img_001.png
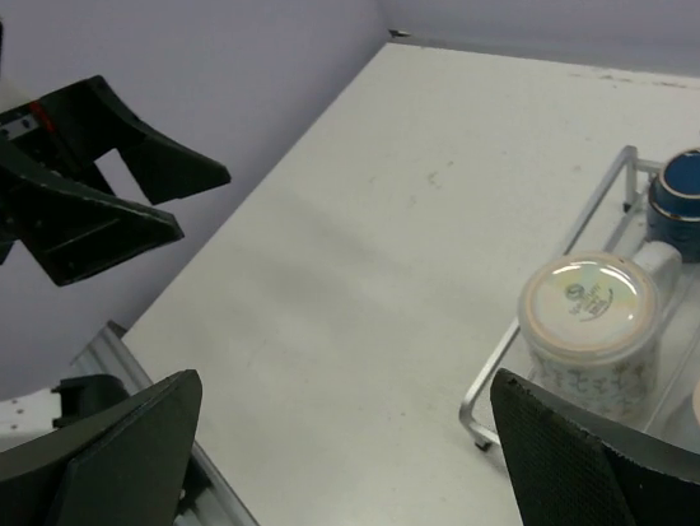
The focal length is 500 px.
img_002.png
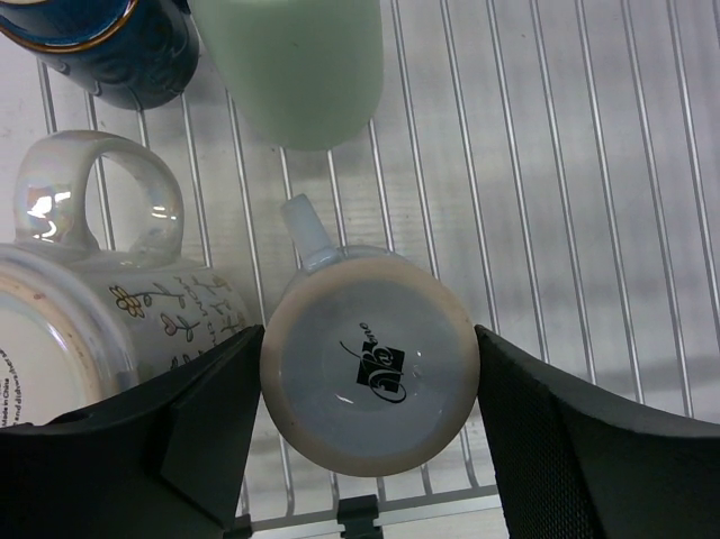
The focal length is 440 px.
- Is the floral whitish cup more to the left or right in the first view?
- Right.
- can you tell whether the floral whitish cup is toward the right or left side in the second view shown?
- Left.
